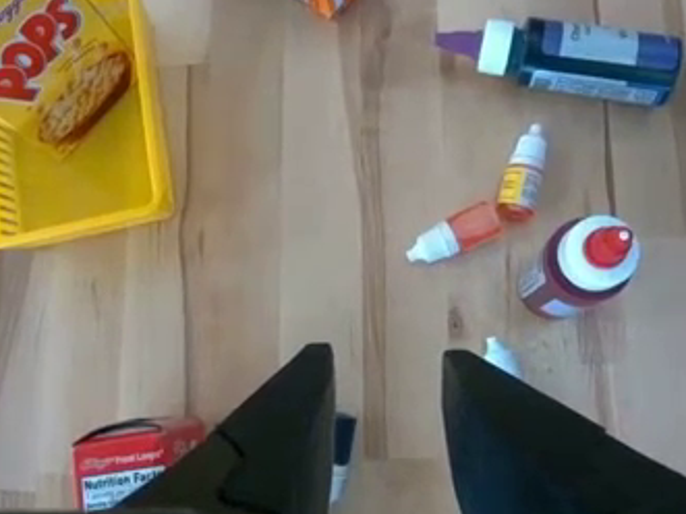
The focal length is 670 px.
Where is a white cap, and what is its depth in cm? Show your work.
Position in the image: (498, 32)
Edge pixels: (491, 72), (501, 22)
Size in the image = √((501 - 491)² + (72 - 22)²) = 51 px
Physical size ≈ 2.5 cm
Distance from the camera = focal length · physical size / size in the image = 670 · 2.5 / 51 = 32.8 cm
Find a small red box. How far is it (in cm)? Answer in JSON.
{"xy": [125, 450], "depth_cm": 27.9}
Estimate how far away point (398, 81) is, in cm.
37.3
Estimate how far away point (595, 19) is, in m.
0.366
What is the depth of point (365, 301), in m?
0.353
